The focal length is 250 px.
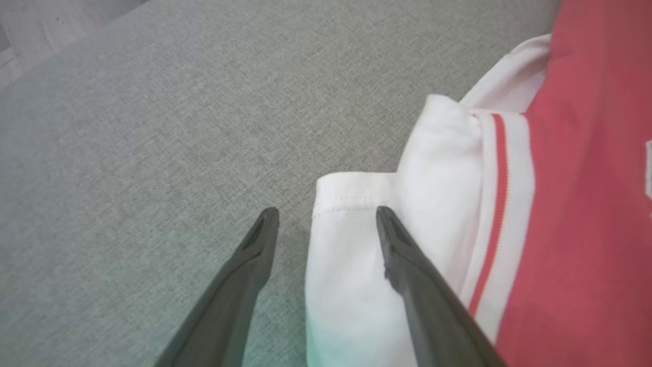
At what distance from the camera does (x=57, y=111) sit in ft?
0.452

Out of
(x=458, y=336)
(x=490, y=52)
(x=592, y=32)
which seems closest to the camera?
(x=458, y=336)

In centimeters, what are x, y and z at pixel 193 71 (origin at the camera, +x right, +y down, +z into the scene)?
(-7.7, -7.2, 14.3)

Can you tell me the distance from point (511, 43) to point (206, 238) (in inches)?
8.41

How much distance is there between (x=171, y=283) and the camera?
10.6 centimetres

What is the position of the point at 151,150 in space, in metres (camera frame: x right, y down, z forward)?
(-0.090, -0.023, 0.126)

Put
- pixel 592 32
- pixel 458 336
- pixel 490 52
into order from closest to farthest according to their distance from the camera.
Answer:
pixel 458 336 < pixel 592 32 < pixel 490 52

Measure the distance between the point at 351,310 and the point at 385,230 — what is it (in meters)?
0.033

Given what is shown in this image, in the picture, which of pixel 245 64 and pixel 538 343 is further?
pixel 245 64

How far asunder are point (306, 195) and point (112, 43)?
0.171 meters

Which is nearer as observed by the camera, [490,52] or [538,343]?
[538,343]

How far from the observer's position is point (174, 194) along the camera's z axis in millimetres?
118

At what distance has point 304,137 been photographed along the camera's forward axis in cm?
12.8

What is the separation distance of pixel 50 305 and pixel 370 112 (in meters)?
0.176

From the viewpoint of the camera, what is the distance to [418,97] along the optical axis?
0.138 metres

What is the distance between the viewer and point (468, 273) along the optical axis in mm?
93

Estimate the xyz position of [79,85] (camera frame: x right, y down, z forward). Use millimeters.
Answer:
(-151, -66, 144)

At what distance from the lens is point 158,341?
99mm

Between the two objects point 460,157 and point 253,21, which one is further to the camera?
point 253,21

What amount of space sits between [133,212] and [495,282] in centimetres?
15.9

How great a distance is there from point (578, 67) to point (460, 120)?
0.065 meters

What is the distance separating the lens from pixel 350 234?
10.3cm

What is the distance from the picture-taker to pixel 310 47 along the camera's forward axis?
14.9 cm
